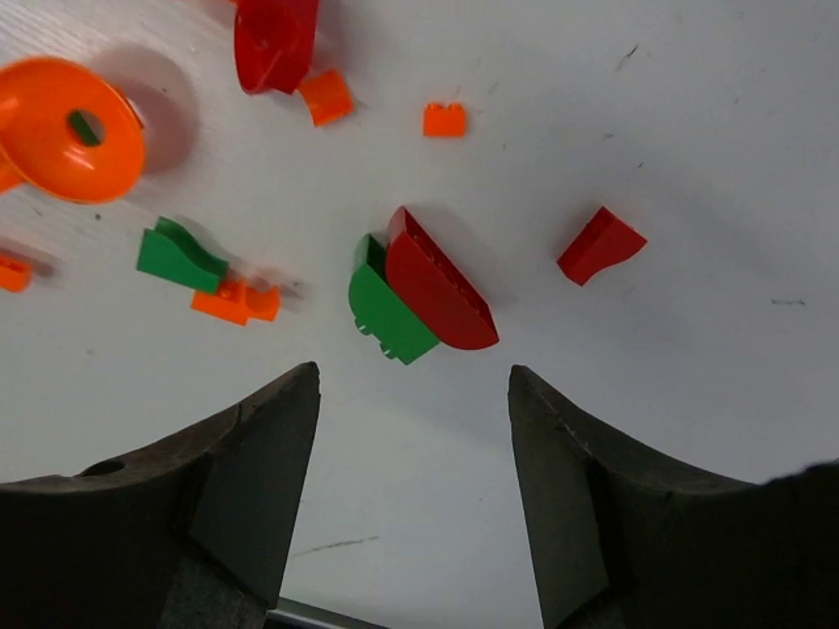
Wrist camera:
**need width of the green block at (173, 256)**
2.1 centimetres.

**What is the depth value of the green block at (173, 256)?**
20.5 centimetres.

